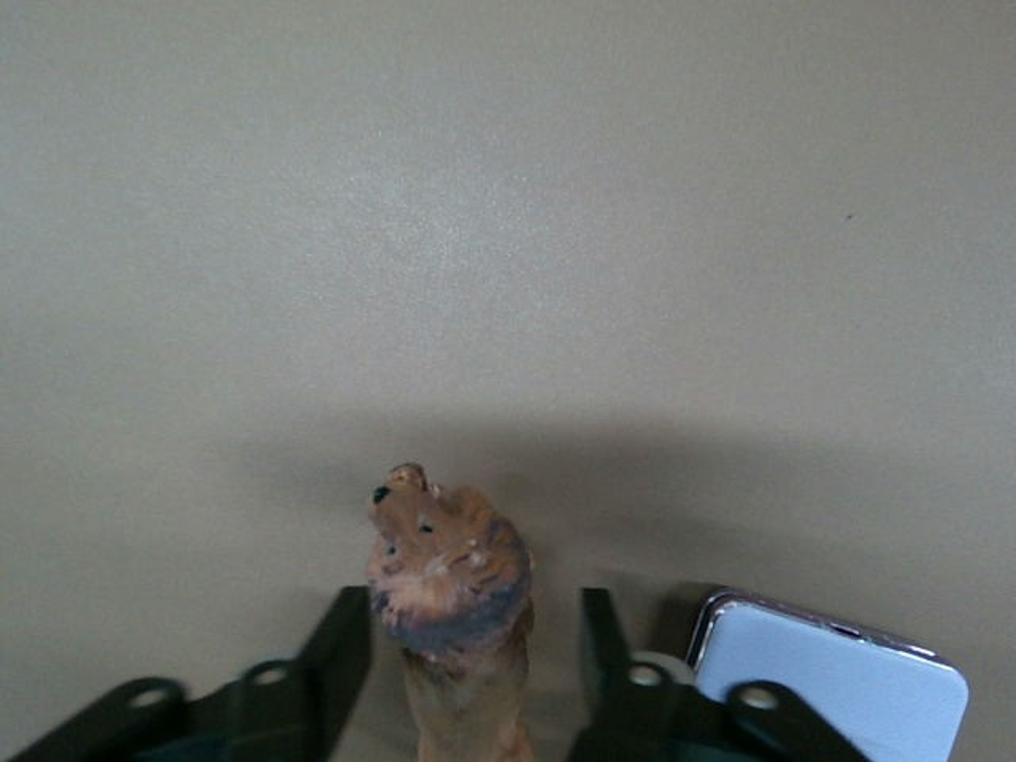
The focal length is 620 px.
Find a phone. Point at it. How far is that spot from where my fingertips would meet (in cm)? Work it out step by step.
Where the fingertips would meet: at (474, 620), depth ≈ 16.4 cm
Phone: at (891, 694), depth ≈ 17.7 cm
Ahead = object depth - fingertip depth = 17.7 - 16.4 = 1.3 cm
Right of the fingertips ≈ 12.0 cm
Down from the fingertips ≈ 2.7 cm
Straight-line distance = √(ahead² + right² + down²) = √(1.3² + 12.0² + 2.7²) = 12.4 cm
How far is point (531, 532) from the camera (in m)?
0.187
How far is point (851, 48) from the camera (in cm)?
17.6
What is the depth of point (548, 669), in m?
0.190
